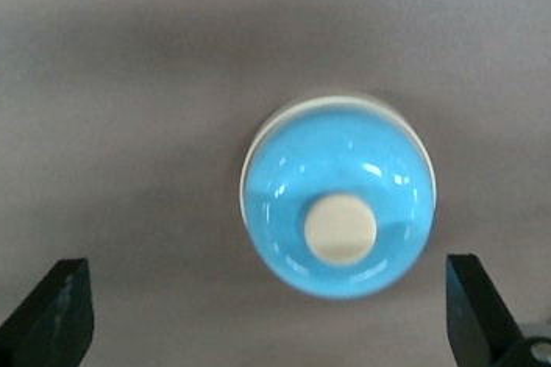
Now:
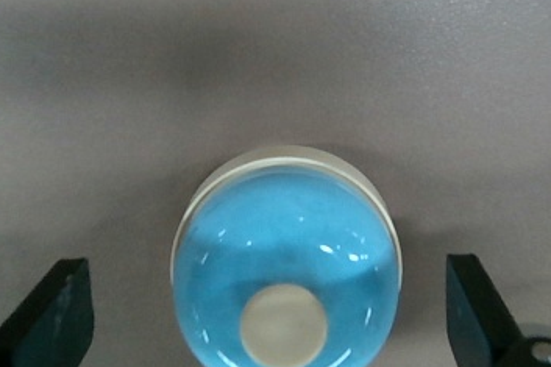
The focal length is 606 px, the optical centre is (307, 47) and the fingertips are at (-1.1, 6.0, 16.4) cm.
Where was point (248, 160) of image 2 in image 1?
[301, 102]
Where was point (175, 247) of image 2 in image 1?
[243, 179]
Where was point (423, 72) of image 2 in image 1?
[452, 26]
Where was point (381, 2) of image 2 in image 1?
out of view
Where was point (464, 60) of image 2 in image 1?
[488, 14]
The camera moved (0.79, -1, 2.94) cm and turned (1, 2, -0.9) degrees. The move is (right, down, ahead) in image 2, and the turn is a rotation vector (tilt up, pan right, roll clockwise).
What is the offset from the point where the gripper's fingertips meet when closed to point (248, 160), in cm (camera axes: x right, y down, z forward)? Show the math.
In image 1: (301, 102)
Lens distortion: small
With the camera's turn undone = (301, 102) rotated by (-1, -2, 0.9) degrees = (279, 112)
Parallax in y = 112 - 160 = -48 px
Pixels from centre = 112 - 47 = 65 px
Depth = (focal length * move down - pixels from centre * move ahead) / parallax = (606 * (-1) - 65 * 2.94) / (-48) = (-606 - 191.1) / (-48) = -797.1 / (-48) = 16.6 cm
Right of the camera = (x - centre x) * depth / focal length = (248 - 307) * 16.6 / 606 = -1.6 cm
Down from the camera = (y - centre y) * depth / focal length = (160 - 47) * 16.6 / 606 = 3.1 cm
From the fingertips = (right, down, depth) - fingertips = (-1.6, 3.1, 16.6) - (-1.1, 6.0, 16.4) = (-0.5, -2.9, 0.2) cm
Between the fingers? no
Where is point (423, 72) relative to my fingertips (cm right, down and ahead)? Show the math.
In image 1: (452, 26)
Lens distortion: small
With the camera's turn undone = (452, 26) rotated by (-1, -2, 0.9) degrees = (430, 39)
Parallax in y = 39 - 72 = -33 px
Pixels from centre = 39 - 47 = -8 px
Depth = (focal length * move down - pixels from centre * move ahead) / parallax = (606 * (-1) - (-8) * 2.94) / (-33) = (-606 - (-23.52)) / (-33) = -582.48 / (-33) = 17.7 cm
Right of the camera = (x - centre x) * depth / focal length = (423 - 307) * 17.7 / 606 = 3.4 cm
Down from the camera = (y - centre y) * depth / focal length = (72 - 47) * 17.7 / 606 = 0.7 cm
From the fingertips = (right, down, depth) - fingertips = (3.4, 0.7, 17.7) - (-1.1, 6.0, 16.4) = (4.5, -5.3, 1.3) cm
Between the fingers? no
